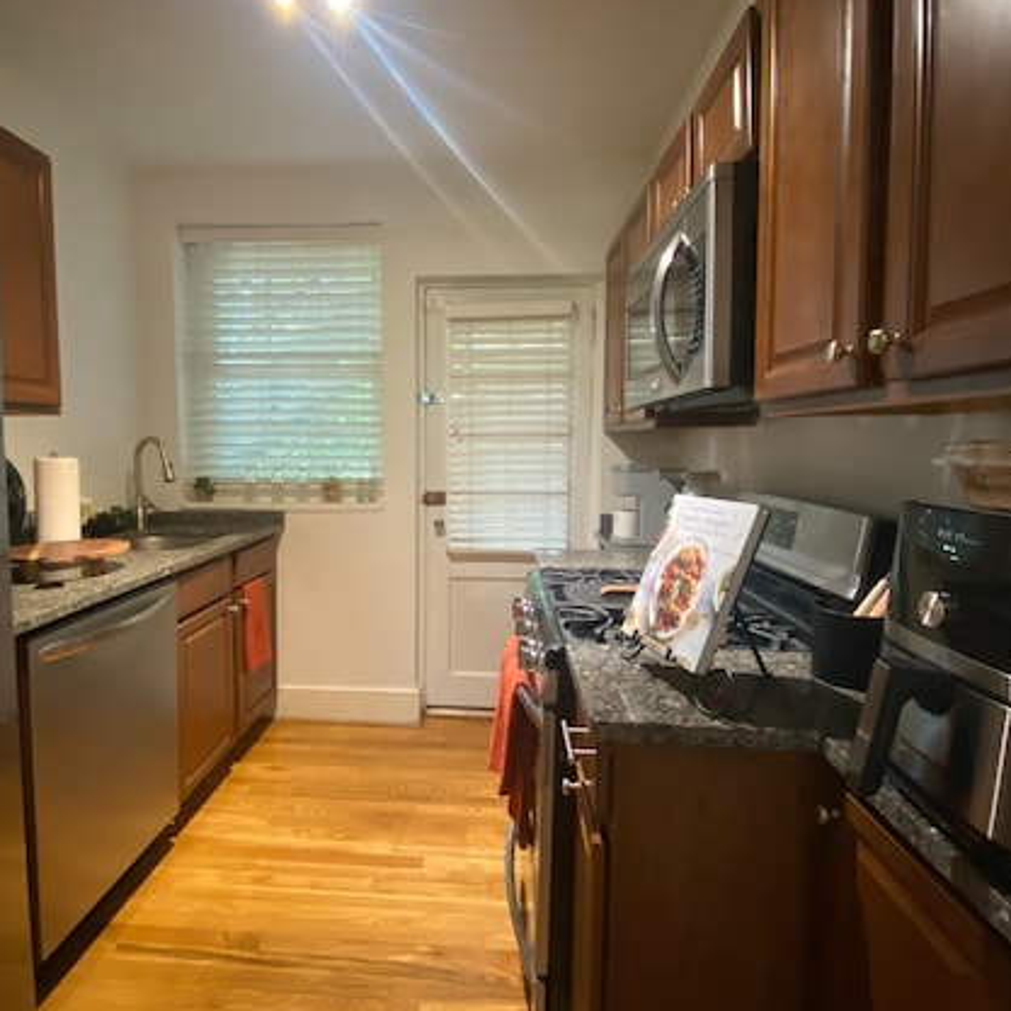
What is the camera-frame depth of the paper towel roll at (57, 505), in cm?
198.8
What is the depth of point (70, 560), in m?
1.815
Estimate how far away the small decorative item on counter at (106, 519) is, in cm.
275.0
